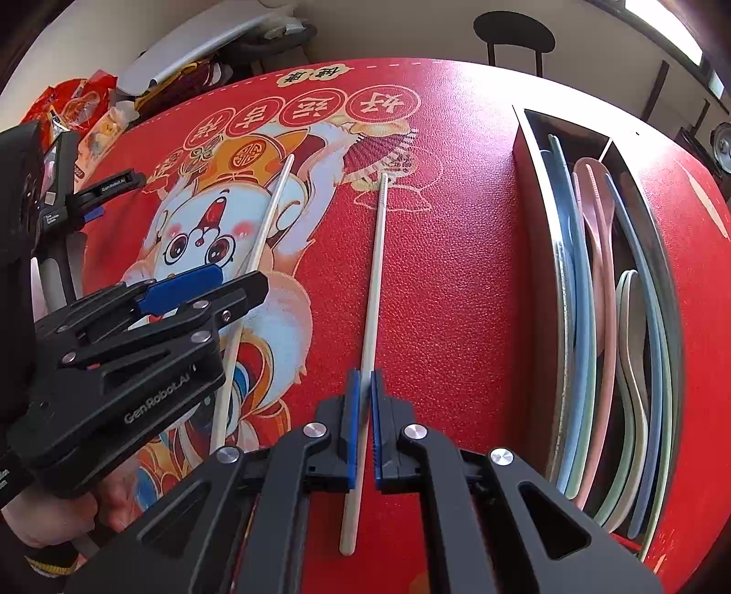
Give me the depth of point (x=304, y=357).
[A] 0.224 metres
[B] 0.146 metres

B

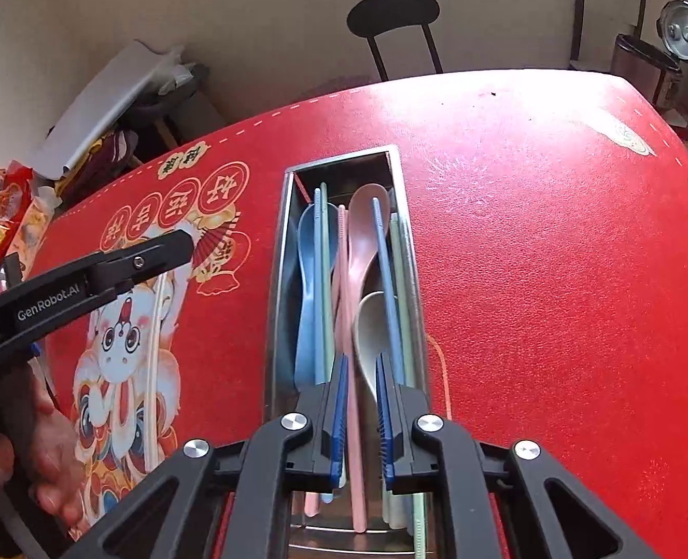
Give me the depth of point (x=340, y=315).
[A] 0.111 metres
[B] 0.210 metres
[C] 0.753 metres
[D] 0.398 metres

B

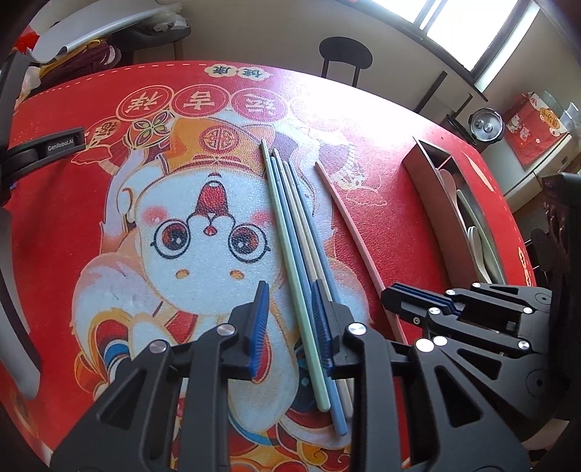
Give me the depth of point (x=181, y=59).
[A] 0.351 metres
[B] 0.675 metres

B

